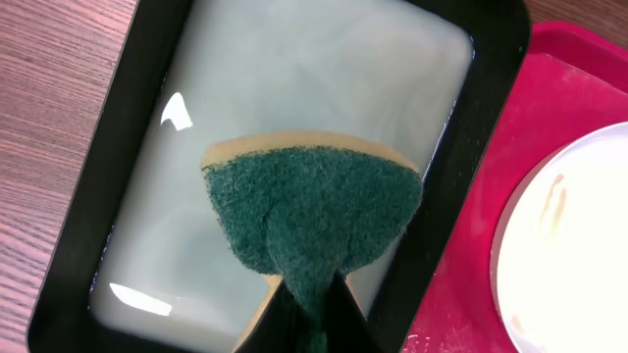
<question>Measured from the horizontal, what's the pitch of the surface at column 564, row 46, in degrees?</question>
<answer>about 57°</answer>
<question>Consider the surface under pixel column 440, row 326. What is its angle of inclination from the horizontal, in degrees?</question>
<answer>about 1°</answer>
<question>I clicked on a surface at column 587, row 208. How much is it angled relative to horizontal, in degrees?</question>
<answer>about 2°</answer>
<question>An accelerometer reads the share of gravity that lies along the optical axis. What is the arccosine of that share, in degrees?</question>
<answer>about 8°</answer>
